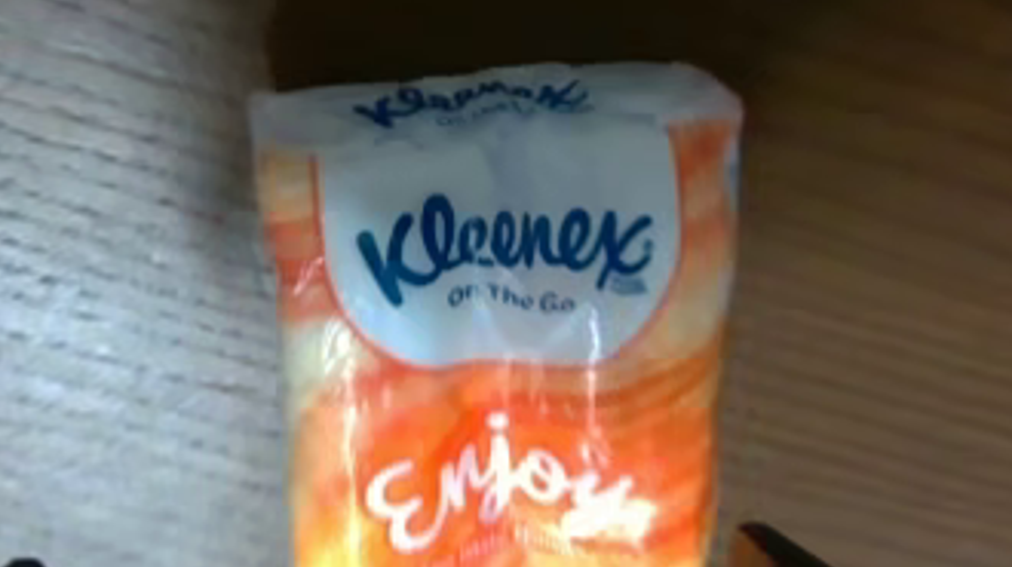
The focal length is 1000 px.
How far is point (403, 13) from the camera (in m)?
0.118
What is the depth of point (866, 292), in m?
0.137
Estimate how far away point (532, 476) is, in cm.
10.9
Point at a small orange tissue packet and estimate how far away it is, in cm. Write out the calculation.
Position in the image: (501, 200)
Edges: (287, 404), (718, 364)
Apparent size = √((718 - 287)² + (404 - 364)²) = 433 px
True size ≈ 4.5 cm
Depth = focal length × true size / apparent size = 1000 × 4.5 / 433 = 10.4 cm
